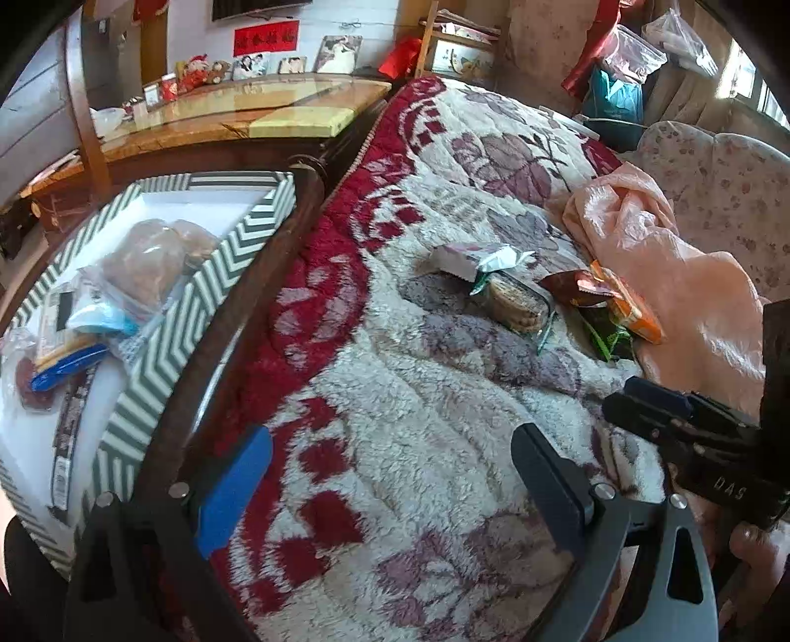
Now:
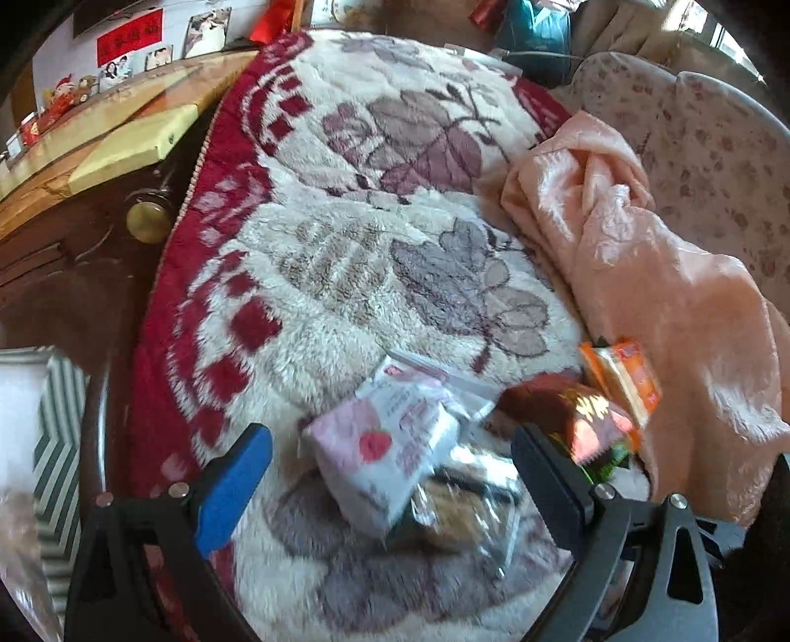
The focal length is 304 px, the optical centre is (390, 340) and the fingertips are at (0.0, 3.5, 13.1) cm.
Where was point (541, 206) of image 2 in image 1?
[585, 216]
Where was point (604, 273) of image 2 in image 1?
[623, 256]
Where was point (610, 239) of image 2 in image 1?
[630, 237]
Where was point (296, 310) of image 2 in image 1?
[434, 216]
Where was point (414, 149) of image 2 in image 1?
[508, 171]
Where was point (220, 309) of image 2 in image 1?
[388, 207]
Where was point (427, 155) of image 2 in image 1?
[515, 177]
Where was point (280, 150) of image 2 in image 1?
[422, 152]
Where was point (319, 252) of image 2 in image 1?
[447, 201]
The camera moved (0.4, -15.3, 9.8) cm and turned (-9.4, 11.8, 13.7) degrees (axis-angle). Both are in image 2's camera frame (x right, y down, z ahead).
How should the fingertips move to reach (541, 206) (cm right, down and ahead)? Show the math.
In image 1: (585, 216)
Lens distortion: too large to triangulate
Estimated depth ≈ 24.6 cm
Right of the camera ≈ 14.5 cm
Down from the camera ≈ -13.0 cm
From the fingertips = (right, down, depth) - fingertips = (14.5, -13.0, 24.6) - (0.0, 3.5, 13.1) = (14.5, -16.5, 11.5) cm
Between the fingers? no
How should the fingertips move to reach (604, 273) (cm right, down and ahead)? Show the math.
In image 1: (623, 256)
Lens distortion: too large to triangulate
Estimated depth ≈ 21.1 cm
Right of the camera ≈ 18.5 cm
Down from the camera ≈ -5.8 cm
From the fingertips = (right, down, depth) - fingertips = (18.5, -5.8, 21.1) - (0.0, 3.5, 13.1) = (18.5, -9.3, 8.0) cm
Between the fingers? no
